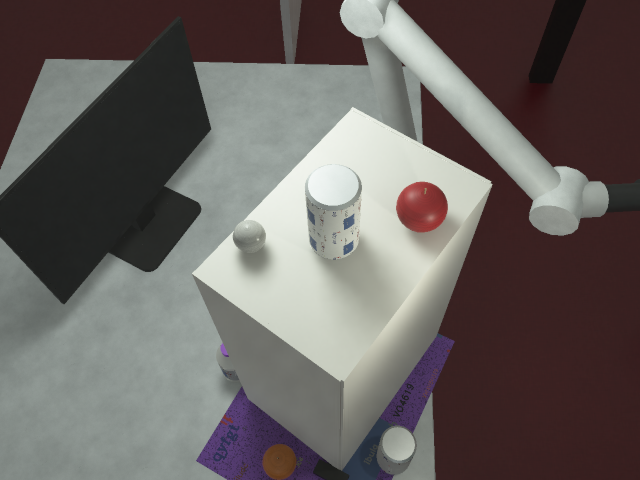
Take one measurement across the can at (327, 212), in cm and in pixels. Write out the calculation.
Real size ≈ 6.2 cm
Endpoints: (307, 212), (360, 212)
Size in pixels = 360 − 307 = 53 px
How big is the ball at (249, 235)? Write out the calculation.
Real size ≈ 4.0 cm
Endpoints: (249, 220), (249, 252)
Size in pixels = 252 − 220 = 32 px
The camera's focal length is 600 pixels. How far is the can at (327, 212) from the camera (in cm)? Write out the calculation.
Depth = focal length × real size / size in pixels = 600 × 6.2 / 53 = 70.2 cm
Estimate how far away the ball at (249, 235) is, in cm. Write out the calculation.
Depth = focal length × real size / size in pixels = 600 × 4.0 / 32 = 75.0 cm
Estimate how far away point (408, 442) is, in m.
1.085
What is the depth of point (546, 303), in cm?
233.4
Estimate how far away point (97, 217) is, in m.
1.270
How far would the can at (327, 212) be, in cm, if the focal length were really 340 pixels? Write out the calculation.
Depth = focal length × real size / size in pixels = 340 × 6.2 / 53 = 39.8 cm
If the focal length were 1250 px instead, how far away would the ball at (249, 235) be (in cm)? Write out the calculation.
Depth = focal length × real size / size in pixels = 1250 × 4.0 / 32 = 156.2 cm
